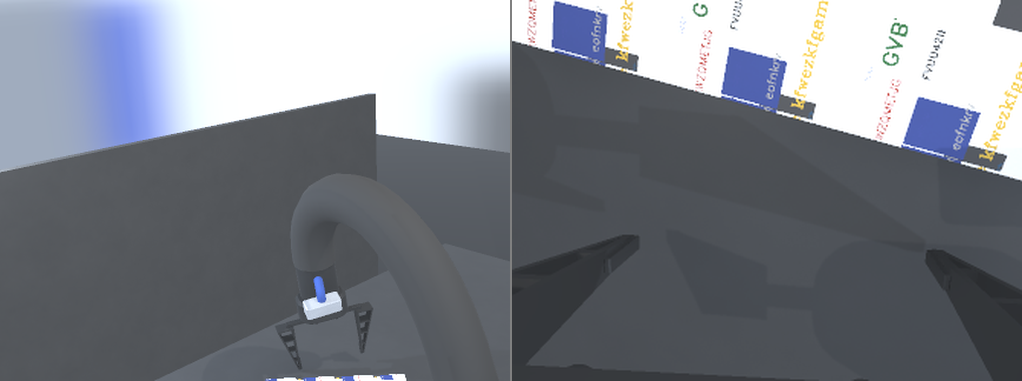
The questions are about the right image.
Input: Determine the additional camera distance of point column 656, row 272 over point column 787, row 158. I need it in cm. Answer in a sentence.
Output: Behind point column 787, row 158, at a greater camera distance, sits point column 656, row 272, by 3.0 centimetres.
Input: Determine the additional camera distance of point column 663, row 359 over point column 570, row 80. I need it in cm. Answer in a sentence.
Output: Behind point column 570, row 80, at a greater camera distance, sits point column 663, row 359, by 3.0 centimetres.
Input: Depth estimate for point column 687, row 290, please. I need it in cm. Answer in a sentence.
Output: The z-distance from the camera to point column 687, row 290 is 17.4 centimetres.
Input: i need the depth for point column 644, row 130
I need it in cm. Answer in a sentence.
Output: The z-distance from the camera to point column 644, row 130 is 15.7 centimetres.
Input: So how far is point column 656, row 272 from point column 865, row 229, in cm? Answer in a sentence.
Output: Measured point to point, point column 656, row 272 and point column 865, row 229 are 9.3 centimetres apart.
